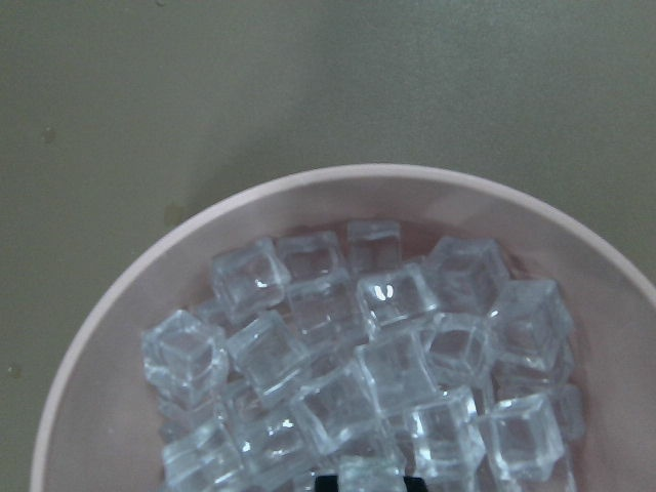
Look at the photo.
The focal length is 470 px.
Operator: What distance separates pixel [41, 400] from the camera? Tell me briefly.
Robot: I'd say 23.8 centimetres.
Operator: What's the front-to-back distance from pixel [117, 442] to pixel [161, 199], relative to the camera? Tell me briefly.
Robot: by 6.4 centimetres
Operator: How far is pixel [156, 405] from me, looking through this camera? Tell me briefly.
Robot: Depth: 18.3 centimetres.
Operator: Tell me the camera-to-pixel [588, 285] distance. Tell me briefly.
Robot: It's roughly 14.5 centimetres from the lens.
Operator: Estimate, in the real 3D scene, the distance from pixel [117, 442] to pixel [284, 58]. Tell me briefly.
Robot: 18.1 centimetres or so.
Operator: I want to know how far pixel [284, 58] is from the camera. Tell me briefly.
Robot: It's roughly 23.1 centimetres from the lens.
